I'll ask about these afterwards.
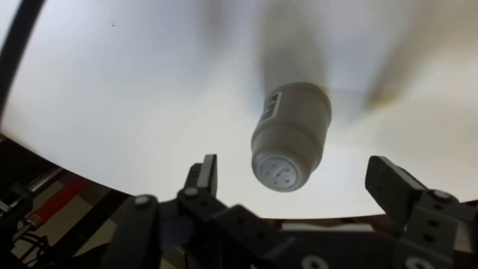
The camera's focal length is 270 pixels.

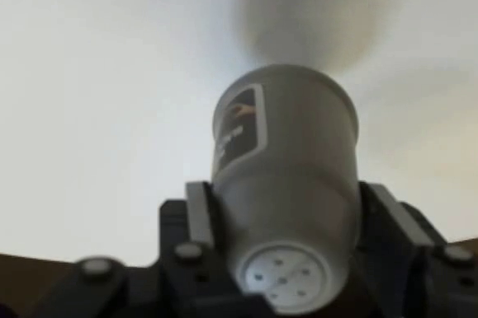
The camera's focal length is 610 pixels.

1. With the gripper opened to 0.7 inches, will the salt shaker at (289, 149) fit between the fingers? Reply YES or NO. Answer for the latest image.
NO
